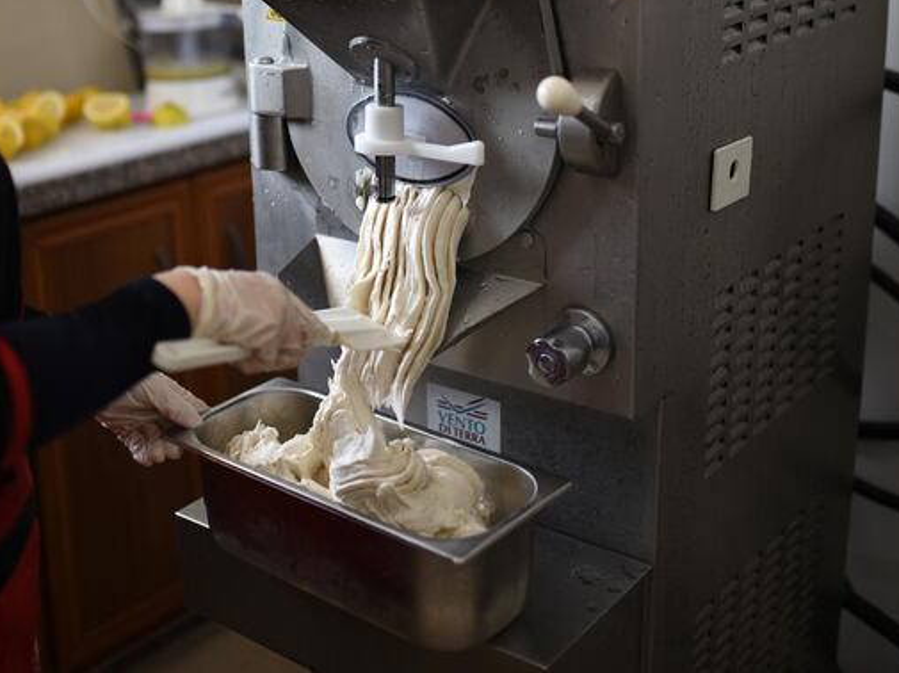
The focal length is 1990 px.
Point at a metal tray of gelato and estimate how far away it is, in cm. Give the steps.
Position in the image: (365, 543)
Edge pixels: (180, 440), (526, 593)
Size in pixels = sqrt((526 - 180)**2 + (593 - 440)**2) = 378 px
True size ~ 35.1 cm
Depth = focal length * true size / size in pixels = 1990 * 35.1 / 378 = 184.8 cm
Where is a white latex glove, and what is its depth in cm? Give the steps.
Position in the image: (257, 319)
Edge pixels: (191, 269), (308, 348)
Size in pixels = sqrt((308 - 191)**2 + (348 - 269)**2) = 141 px
True size ~ 12.8 cm
Depth = focal length * true size / size in pixels = 1990 * 12.8 / 141 = 180.7 cm
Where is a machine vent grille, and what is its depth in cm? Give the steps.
Position in the image: (771, 339)
Edge pixels: (707, 476), (835, 216)
Size in pixels = sqrt((835 - 707)**2 + (476 - 216)**2) = 290 px
True size ~ 30.7 cm
Depth = focal length * true size / size in pixels = 1990 * 30.7 / 290 = 210.7 cm
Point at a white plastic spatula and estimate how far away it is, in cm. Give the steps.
Position in the image: (228, 353)
Edge pixels: (153, 358), (406, 337)
Size in pixels = sqrt((406 - 153)**2 + (358 - 337)**2) = 254 px
True size ~ 23.9 cm
Depth = focal length * true size / size in pixels = 1990 * 23.9 / 254 = 187.2 cm
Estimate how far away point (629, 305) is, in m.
1.853
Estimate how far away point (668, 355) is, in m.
1.915
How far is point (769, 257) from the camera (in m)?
2.065
